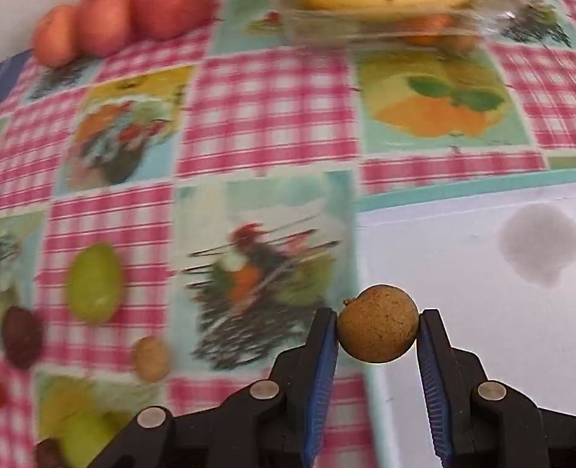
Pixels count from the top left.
> Which has the larger distance to the camera, the point at column 207, row 145 or the point at column 415, row 269?
point at column 207, row 145
> how far the point at column 560, row 181 from the point at column 234, row 105
Report lengths in cm. Number only.
22.3
> How long would a straight line from the point at column 415, row 269 to the point at column 336, row 194 be in cm? Number only.
6.4
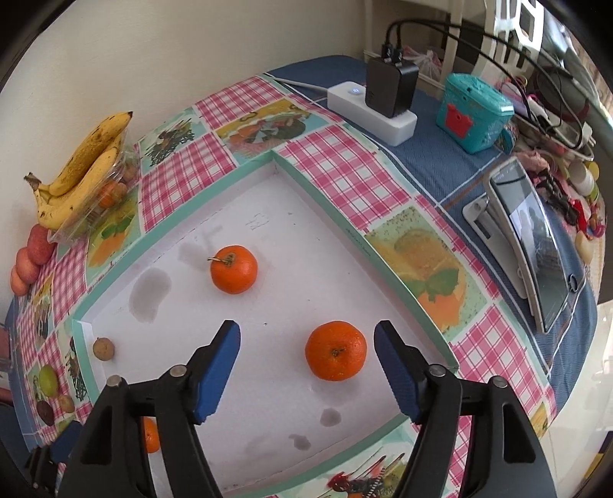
> Which has the larger distance to the camera, the point at column 420, row 378 or the point at column 325, row 254?
point at column 325, row 254
> how far the point at column 408, row 161 from the point at column 238, row 313
Report lengths in cm. Number only.
21.7
> How long would a straight line from the point at column 301, row 431 to the point at column 325, row 254 be in cm? Number only.
13.7
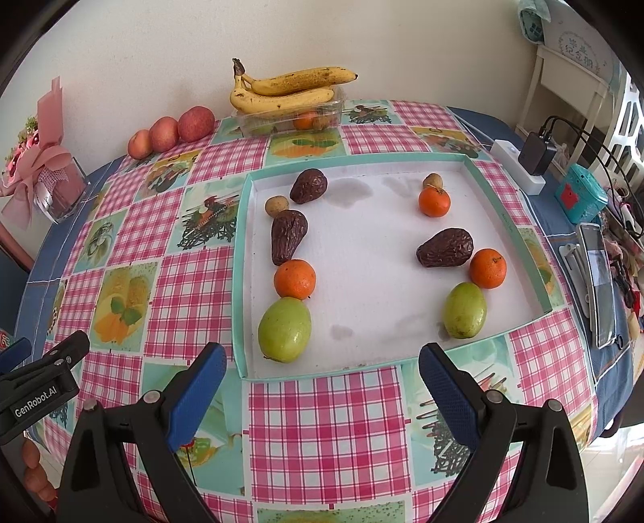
> Which has the larger distance to the camera, the point at column 256, row 113 or the point at column 223, row 320?
point at column 256, row 113
> how far the point at column 223, row 320 from the point at column 256, row 113
Report lengths in cm. Number only.
30.2
> How long would a straight line from the point at column 408, row 273 to the point at column 369, row 116 be in cm? Number only.
33.8
